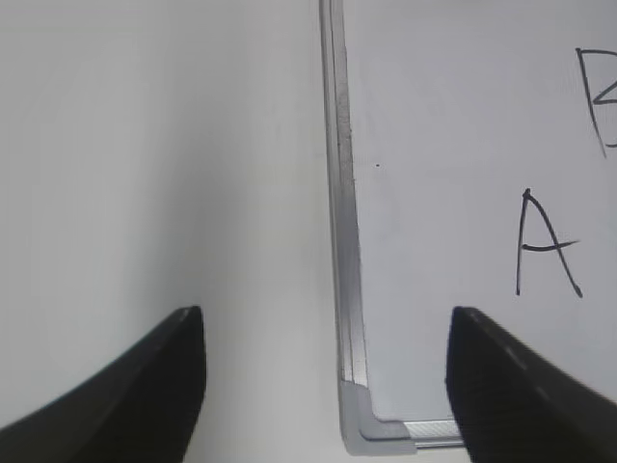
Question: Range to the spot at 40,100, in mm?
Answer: about 390 mm

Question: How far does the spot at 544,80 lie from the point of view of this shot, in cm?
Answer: about 39.8 cm

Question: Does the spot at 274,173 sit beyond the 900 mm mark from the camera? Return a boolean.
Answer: false

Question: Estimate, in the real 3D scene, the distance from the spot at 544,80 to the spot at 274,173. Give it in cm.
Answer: about 23.7 cm

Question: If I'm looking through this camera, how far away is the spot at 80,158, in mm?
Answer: about 379 mm

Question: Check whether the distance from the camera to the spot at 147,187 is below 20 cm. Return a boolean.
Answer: false

